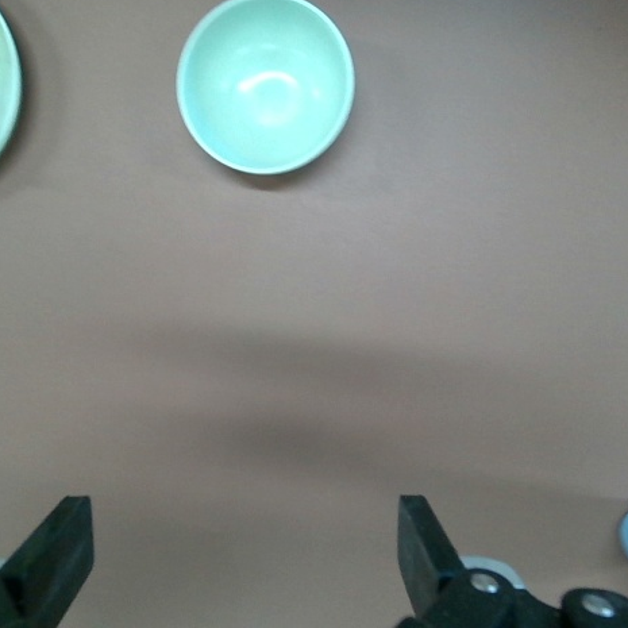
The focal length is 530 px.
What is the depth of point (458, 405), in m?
0.469
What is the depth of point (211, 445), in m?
0.490
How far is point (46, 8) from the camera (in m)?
0.453
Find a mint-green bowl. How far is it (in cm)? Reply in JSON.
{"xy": [265, 74], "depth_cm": 43.5}
